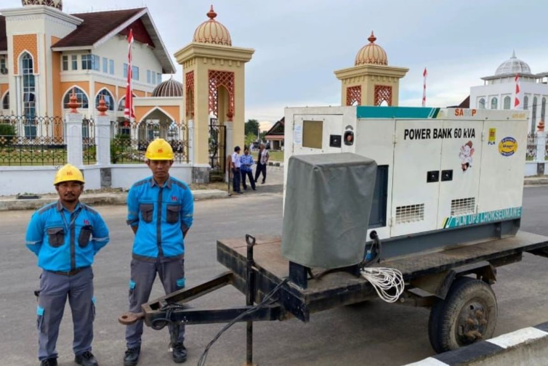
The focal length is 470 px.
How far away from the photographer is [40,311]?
139 inches

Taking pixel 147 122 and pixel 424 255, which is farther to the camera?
pixel 147 122

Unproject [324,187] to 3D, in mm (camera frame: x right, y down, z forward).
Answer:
(307, 29, 2842)

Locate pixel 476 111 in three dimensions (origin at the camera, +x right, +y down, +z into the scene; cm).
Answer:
(177, -62, 409)

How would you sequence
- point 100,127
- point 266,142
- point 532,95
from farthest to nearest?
point 266,142 > point 532,95 > point 100,127

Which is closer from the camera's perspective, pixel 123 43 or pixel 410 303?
pixel 410 303

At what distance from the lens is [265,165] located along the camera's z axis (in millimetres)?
18156

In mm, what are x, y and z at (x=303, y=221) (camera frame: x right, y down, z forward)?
(186, 240, 2902)

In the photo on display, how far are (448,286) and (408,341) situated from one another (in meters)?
0.88

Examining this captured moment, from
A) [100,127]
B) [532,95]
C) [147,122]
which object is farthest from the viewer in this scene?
[532,95]

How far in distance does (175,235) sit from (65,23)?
37.9 metres

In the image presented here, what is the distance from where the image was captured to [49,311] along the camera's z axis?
3537 millimetres

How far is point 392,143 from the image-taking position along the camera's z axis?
12.0 ft

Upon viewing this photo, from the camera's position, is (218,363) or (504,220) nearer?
(218,363)

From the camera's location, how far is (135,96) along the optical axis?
37.2 m

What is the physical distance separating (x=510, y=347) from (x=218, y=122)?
14.9 meters

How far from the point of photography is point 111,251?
7.15 m

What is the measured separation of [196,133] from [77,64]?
2457 centimetres

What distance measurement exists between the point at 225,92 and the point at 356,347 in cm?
1400

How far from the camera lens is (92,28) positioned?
121ft

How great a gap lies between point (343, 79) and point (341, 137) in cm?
1769

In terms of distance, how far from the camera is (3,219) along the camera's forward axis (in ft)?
32.6

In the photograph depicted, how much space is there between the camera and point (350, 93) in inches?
802
